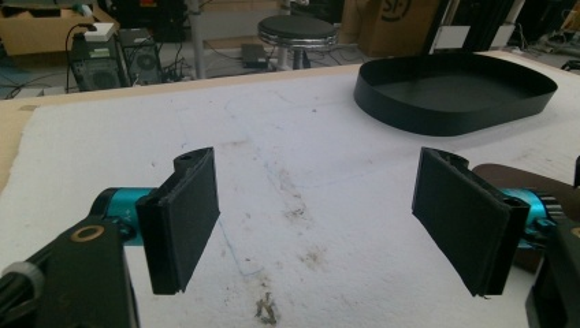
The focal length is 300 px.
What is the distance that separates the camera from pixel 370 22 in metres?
2.599

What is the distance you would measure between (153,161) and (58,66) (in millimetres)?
2375

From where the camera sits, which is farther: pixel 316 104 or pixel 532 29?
pixel 532 29

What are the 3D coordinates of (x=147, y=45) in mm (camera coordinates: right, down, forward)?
(-691, -572, 1425)

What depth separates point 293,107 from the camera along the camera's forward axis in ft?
1.148

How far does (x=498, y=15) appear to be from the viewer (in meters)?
1.331

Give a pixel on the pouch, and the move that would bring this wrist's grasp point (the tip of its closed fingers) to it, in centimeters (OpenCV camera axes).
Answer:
(530, 179), offset (17.7, 0.5, 11.5)

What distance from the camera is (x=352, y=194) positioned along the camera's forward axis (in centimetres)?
23.7

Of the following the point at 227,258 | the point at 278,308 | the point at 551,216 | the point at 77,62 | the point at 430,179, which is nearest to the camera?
the point at 551,216

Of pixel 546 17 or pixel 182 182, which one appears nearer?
pixel 182 182

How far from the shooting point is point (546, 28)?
3.286 meters

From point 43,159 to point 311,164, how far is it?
22.1cm

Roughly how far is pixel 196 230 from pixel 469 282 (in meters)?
0.077

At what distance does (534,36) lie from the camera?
3300 mm

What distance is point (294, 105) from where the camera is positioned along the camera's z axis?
0.352m

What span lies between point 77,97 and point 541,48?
4.444 meters

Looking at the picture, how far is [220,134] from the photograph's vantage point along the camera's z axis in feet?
0.954

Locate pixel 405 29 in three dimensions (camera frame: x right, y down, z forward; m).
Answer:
(0.984, -1.152, 2.521)
